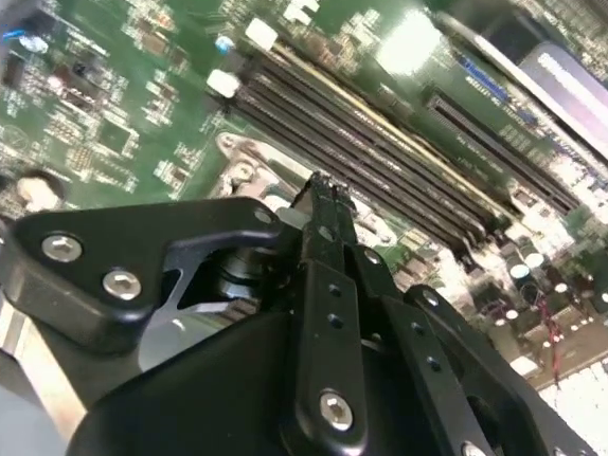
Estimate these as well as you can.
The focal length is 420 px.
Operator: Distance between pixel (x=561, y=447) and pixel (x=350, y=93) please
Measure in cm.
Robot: Estimated: 13.8 centimeters.
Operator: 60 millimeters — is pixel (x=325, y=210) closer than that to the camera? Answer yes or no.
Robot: No
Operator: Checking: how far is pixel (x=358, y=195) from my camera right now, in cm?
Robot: Depth: 20.5 centimeters.
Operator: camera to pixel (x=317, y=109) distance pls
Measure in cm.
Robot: Estimated at 17.6 centimeters.
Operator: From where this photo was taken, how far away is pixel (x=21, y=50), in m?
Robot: Around 0.170 meters.
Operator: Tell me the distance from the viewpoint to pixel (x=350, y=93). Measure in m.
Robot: Maybe 0.174 meters.
